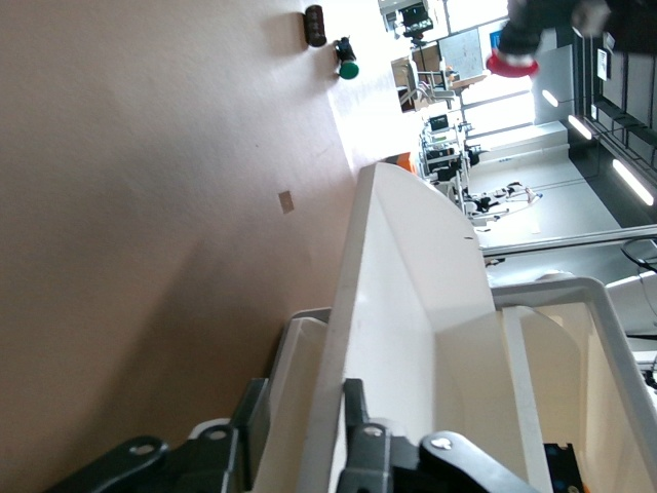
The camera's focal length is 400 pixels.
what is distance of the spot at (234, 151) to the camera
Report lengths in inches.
~15.0 in

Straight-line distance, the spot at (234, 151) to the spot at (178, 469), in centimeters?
~31.8 cm

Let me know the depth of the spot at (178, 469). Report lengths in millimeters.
~109 mm

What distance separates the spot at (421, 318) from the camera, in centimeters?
~35.6 cm

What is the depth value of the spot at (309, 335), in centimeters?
~40.4 cm

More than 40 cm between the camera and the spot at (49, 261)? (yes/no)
no

